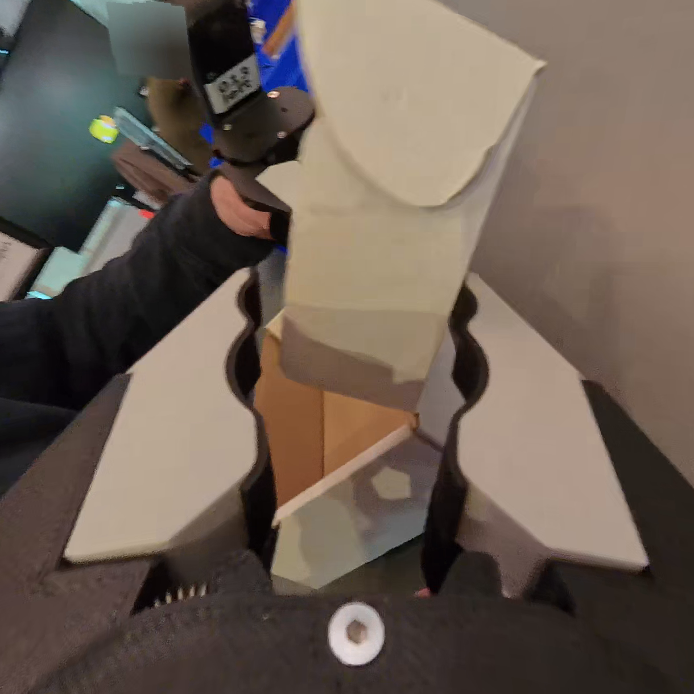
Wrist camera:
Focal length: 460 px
depth from camera for the spot at (429, 194)
[m] A rough figure will do. Answer in a sentence. Answer: The estimated depth of the spot at (429, 194) from the camera is 0.09 m.
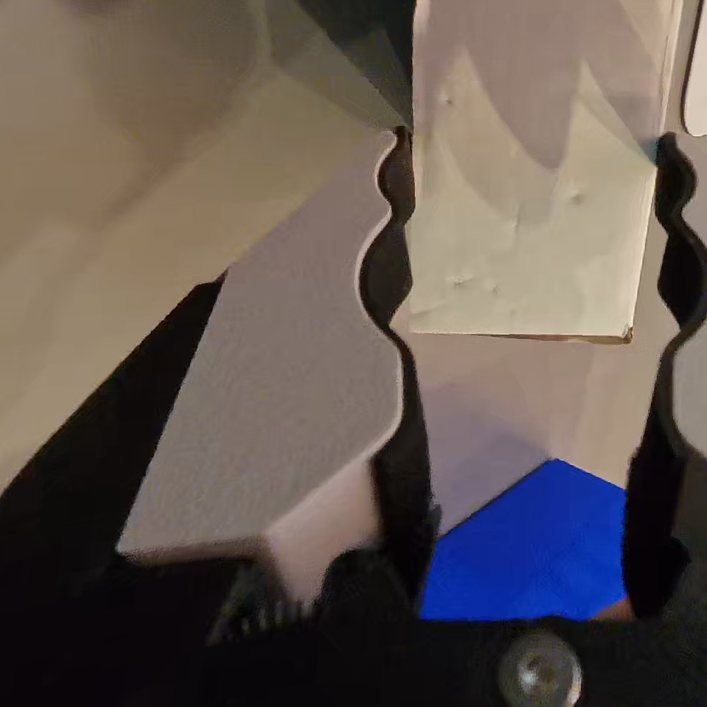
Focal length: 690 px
depth from camera for the spot at (174, 369)
[m] A rough figure will do. Answer in a sentence. Answer: The estimated depth of the spot at (174, 369) from the camera is 0.09 m.
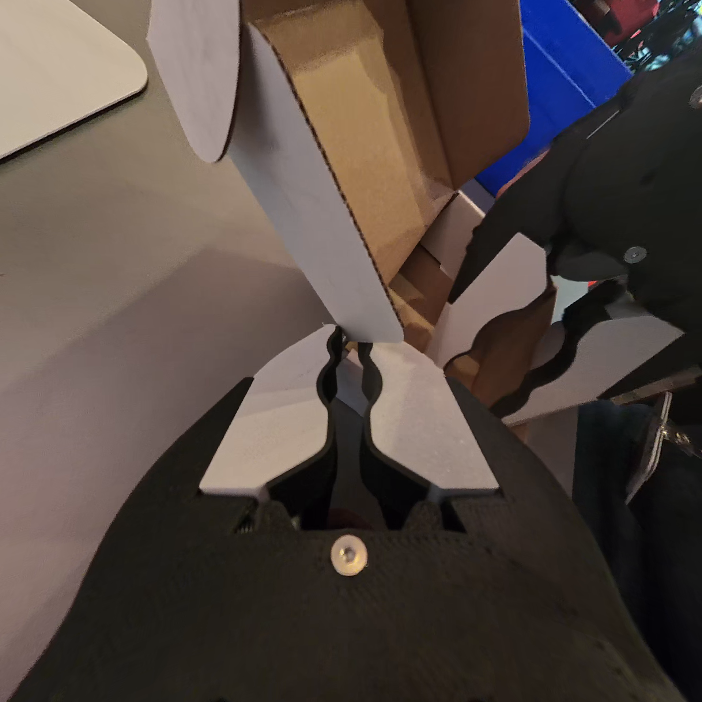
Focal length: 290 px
depth from camera for the spot at (148, 344)
[m] A rough figure will do. Answer in a sentence. Answer: The estimated depth of the spot at (148, 344) from the camera is 0.15 m.
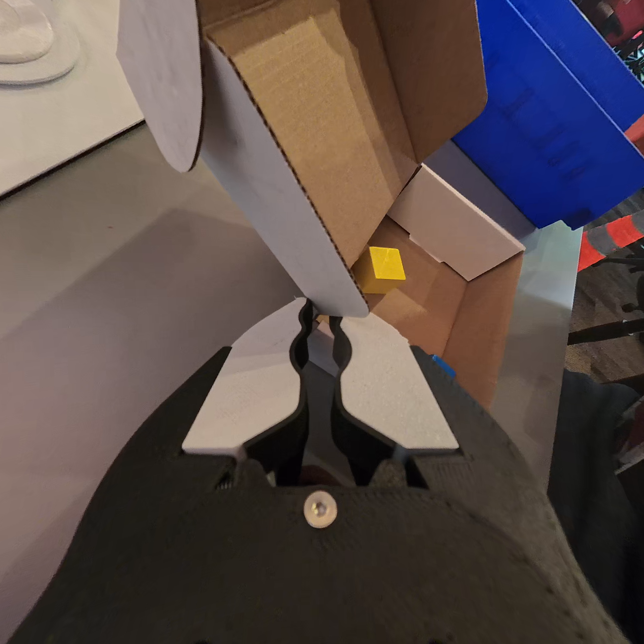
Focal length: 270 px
depth from camera for the spot at (336, 466)
[m] A rough figure will do. Answer in a sentence. Answer: The estimated depth of the spot at (336, 466) from the camera is 0.16 m.
